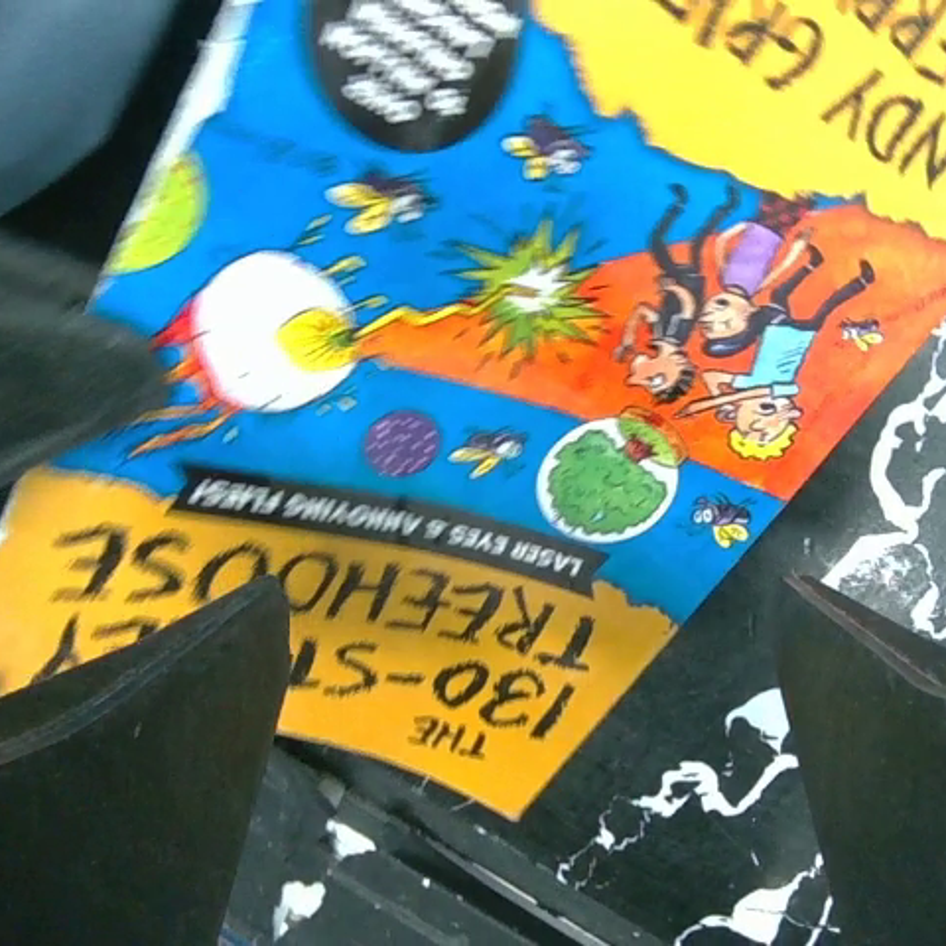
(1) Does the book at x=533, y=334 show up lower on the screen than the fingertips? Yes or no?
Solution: No.
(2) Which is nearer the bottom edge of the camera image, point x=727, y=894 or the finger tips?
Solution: Point x=727, y=894.
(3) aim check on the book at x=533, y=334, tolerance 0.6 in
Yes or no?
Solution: No.
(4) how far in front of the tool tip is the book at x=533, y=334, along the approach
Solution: 0.04 m.
